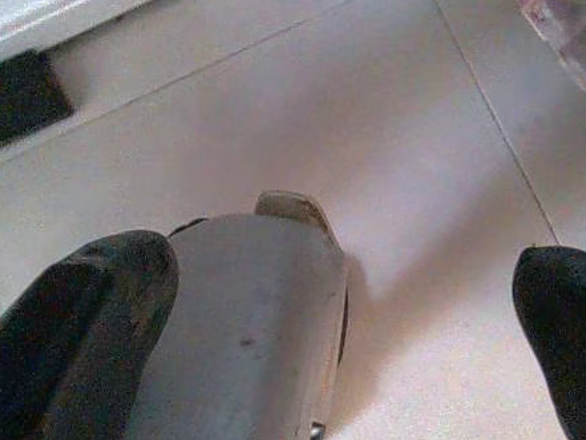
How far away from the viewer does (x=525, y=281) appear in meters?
0.095

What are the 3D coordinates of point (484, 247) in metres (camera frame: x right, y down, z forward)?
(0.202, 0.029, 0.558)

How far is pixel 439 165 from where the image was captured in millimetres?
556

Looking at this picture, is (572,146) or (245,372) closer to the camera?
(245,372)

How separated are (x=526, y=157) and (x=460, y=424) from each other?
0.948 ft

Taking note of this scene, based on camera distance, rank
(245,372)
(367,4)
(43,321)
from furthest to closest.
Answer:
(367,4), (245,372), (43,321)

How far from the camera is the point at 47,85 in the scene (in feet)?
1.827

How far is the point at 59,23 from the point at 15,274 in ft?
0.883

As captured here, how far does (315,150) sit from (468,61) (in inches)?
7.11

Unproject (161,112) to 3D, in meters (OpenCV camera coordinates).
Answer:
(-0.137, -0.113, 0.566)

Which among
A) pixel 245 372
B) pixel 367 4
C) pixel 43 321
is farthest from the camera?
pixel 367 4

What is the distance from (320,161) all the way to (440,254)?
159 mm

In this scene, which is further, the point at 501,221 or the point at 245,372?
the point at 501,221

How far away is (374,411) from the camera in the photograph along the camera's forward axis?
1.832ft

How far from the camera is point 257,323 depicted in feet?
0.419

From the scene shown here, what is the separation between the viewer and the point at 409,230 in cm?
56.1

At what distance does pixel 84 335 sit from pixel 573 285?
0.070 m

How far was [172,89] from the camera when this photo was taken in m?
0.562

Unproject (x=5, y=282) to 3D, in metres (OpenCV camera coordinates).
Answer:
(-0.310, 0.067, 0.600)

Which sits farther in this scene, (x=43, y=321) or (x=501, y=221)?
(x=501, y=221)

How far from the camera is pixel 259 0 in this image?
54.8 cm

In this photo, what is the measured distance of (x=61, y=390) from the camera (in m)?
0.064

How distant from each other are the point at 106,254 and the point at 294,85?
1.612 feet
